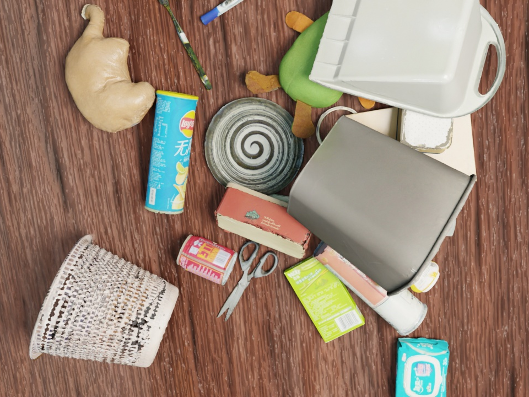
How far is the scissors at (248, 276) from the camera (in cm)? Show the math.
Edges: (256, 242), (225, 320)
Physical span parallel to the image plane ~ 15.9 cm
Apparent span = sqrt((256 - 225)**2 + (320 - 242)**2) = 84 px
Focal length ~ 510 px
Depth = focal length * physical span / apparent span = 510 * 15.9 / 84 = 96.5 cm
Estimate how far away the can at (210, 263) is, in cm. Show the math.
Edges: (180, 248), (232, 270)
Physical span parallel to the image plane ~ 10.3 cm
Apparent span = sqrt((232 - 180)**2 + (270 - 248)**2) = 56 px
Depth = focal length * physical span / apparent span = 510 * 10.3 / 56 = 93.8 cm
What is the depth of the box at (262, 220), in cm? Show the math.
Edges: (220, 202), (310, 237)
Physical span parallel to the image plane ~ 16.9 cm
Apparent span = sqrt((310 - 220)**2 + (237 - 202)**2) = 97 px
Depth = focal length * physical span / apparent span = 510 * 16.9 / 97 = 88.9 cm
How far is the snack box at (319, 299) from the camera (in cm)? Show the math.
Edges: (303, 260), (347, 332)
Physical span parallel to the image plane ~ 15.6 cm
Apparent span = sqrt((347 - 303)**2 + (332 - 260)**2) = 84 px
Depth = focal length * physical span / apparent span = 510 * 15.6 / 84 = 94.7 cm
